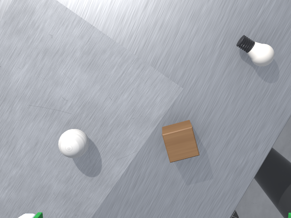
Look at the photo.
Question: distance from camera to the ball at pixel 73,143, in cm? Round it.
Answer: roughly 34 cm

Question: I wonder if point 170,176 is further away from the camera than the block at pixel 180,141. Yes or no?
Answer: yes

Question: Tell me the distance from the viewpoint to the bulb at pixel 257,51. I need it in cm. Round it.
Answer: roughly 32 cm

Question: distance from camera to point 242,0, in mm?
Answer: roughly 332 mm

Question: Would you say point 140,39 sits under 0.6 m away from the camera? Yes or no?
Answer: yes

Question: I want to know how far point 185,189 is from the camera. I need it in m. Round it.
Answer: roughly 0.39 m

